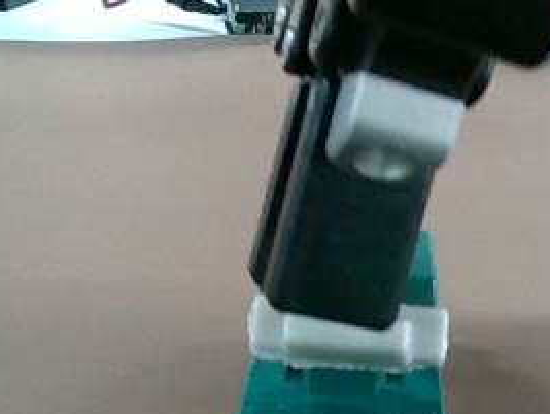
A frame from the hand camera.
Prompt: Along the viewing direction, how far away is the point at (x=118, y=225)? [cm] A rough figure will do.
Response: About 32 centimetres

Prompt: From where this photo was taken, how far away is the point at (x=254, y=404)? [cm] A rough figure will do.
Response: About 16 centimetres

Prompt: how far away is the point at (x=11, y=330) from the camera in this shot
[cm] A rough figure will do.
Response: About 25 centimetres

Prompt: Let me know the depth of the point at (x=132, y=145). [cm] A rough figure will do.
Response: About 40 centimetres

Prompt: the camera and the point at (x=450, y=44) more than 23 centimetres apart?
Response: No

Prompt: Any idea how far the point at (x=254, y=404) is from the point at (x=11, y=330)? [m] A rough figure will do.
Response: About 0.11 metres

